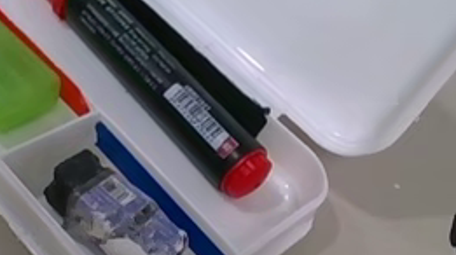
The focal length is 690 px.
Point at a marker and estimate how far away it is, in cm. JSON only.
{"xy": [221, 147], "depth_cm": 21.9}
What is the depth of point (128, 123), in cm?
23.7
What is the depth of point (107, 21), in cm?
24.3
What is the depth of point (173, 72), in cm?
23.4
